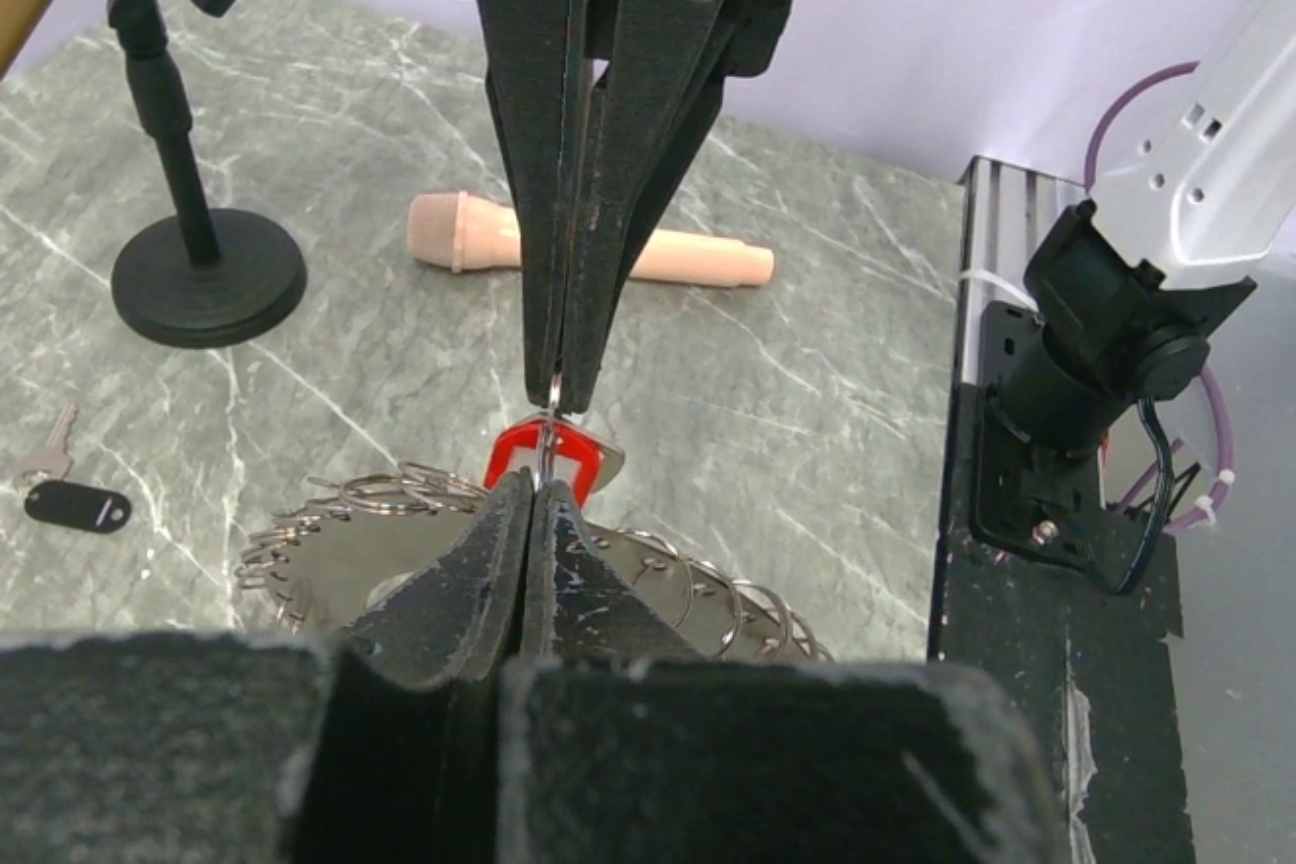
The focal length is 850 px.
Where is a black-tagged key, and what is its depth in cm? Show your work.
Location: (87, 509)
Edge pixels: (26, 495), (128, 517)
Span in the image = √((128 − 26)² + (517 − 495)²) = 104 px
Real span ≈ 5.0 cm
Distance from the camera = focal length × real span ÷ span in the image = 850 × 5.0 ÷ 104 = 40.9 cm
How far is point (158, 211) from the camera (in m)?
0.551
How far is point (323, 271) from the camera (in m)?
0.532
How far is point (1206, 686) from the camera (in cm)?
41.6
